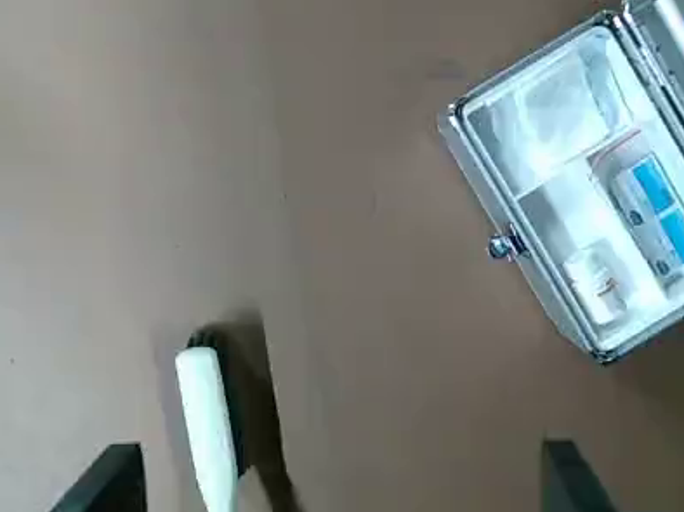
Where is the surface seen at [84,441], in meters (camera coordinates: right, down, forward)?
(-0.253, 0.182, 0.691)

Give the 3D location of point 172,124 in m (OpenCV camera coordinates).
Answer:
(-0.163, -0.129, 0.656)

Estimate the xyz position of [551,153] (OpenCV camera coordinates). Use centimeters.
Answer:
(17.4, -8.5, 54.4)

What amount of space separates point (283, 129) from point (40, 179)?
0.242 meters

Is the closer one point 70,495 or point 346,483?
point 70,495

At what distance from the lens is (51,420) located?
2.267ft

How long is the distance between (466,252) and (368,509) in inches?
10.75

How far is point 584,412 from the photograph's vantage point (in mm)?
663

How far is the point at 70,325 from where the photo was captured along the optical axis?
0.681 m

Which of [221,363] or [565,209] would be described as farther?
[221,363]

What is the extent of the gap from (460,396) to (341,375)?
0.120 meters

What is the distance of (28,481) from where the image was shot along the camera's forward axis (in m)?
0.698

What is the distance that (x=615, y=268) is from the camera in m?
0.551

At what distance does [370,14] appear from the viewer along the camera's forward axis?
2.088 feet

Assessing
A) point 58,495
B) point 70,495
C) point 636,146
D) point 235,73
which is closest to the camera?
point 70,495

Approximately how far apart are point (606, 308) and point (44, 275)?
1.725ft

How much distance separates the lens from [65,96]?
659 mm

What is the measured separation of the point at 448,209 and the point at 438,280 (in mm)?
70

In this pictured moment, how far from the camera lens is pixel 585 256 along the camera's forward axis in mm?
551

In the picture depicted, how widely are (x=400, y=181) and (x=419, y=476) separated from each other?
0.961ft

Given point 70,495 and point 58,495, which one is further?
point 58,495

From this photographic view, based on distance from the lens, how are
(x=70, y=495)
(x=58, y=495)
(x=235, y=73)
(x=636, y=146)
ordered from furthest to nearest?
(x=58, y=495) → (x=235, y=73) → (x=636, y=146) → (x=70, y=495)

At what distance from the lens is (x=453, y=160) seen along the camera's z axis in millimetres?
645
